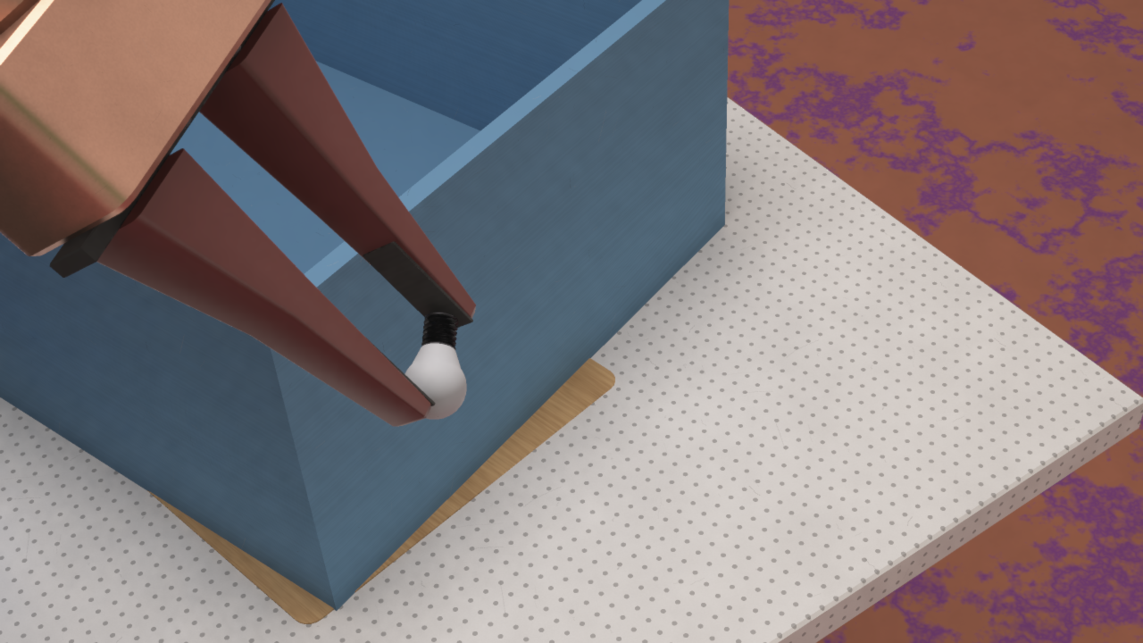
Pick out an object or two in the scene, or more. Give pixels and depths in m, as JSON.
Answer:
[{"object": "bulb", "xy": [439, 365], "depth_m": 0.538}]

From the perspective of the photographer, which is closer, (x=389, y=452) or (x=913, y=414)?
(x=389, y=452)

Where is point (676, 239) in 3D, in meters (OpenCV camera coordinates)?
(0.070, -0.054, 1.080)

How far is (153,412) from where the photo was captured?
2.963 feet

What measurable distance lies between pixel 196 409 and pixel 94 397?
114 mm

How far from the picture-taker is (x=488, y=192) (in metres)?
0.87

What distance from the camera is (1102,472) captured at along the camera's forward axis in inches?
81.27

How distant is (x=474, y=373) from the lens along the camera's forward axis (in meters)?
0.93

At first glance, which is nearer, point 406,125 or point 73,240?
point 73,240

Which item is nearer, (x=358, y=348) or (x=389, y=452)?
(x=358, y=348)

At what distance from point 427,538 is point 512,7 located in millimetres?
387

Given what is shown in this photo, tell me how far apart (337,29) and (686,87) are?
366mm

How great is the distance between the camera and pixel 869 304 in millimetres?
1068

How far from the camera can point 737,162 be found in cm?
118.3

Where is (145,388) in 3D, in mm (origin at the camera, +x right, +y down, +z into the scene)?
(-234, 37, 890)

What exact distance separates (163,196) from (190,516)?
1.756ft

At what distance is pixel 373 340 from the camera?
835 millimetres

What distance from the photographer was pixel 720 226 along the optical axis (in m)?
1.13
